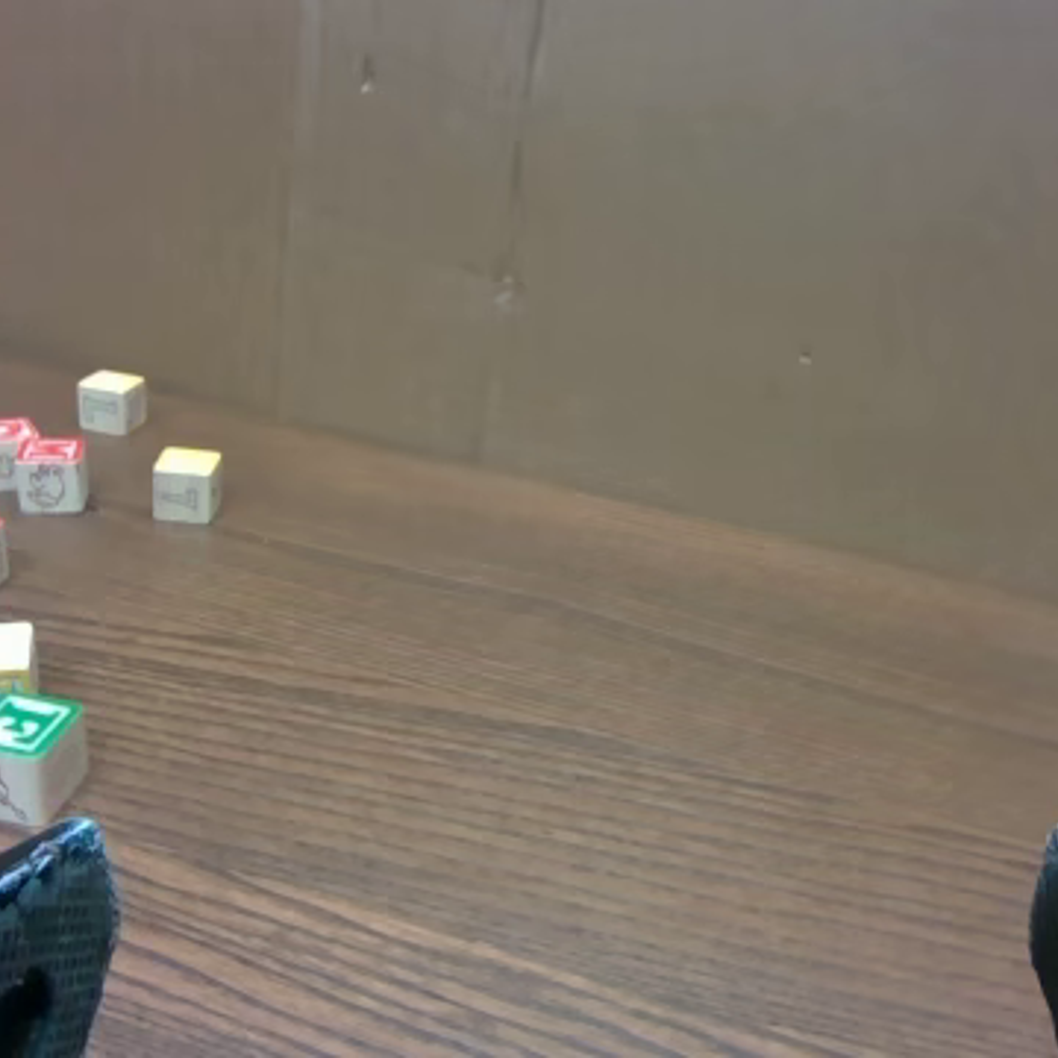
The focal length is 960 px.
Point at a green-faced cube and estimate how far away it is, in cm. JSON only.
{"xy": [19, 750], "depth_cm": 30.4}
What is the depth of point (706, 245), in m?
0.564
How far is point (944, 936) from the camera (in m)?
0.338
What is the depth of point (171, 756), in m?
0.355
